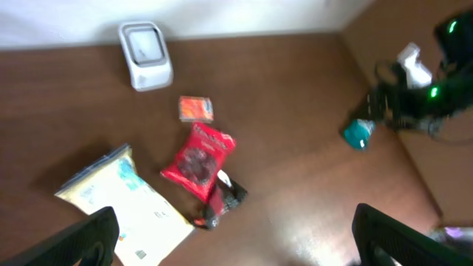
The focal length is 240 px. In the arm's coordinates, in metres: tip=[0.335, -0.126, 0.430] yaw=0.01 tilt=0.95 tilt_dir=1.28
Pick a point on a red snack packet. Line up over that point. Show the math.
Red snack packet: pixel (199, 159)
Spot straight below the gripper: (150, 237)
Error right in the picture ≈ 0.082 m
Error up in the picture ≈ 0.159 m
Picture right, in the arm's axes = (cos(yaw), sin(yaw)) = (cos(0.01), sin(0.01)) = (1.000, 0.010)
Picture up, in the arm's axes = (-sin(yaw), cos(yaw)) = (-0.010, 1.000)
Move = error right × picture right + error up × picture up = 0.082 × (1.000, 0.010) + 0.159 × (-0.010, 1.000) = (0.080, 0.160) m
Target = tip + move = (0.335, -0.126) + (0.080, 0.160) = (0.415, 0.034) m
Length of the move = √(0.080² + 0.160²) = 0.179 m
Lined up before the move (within 0.02 m)? 0.179 ≥ 0.02, so no
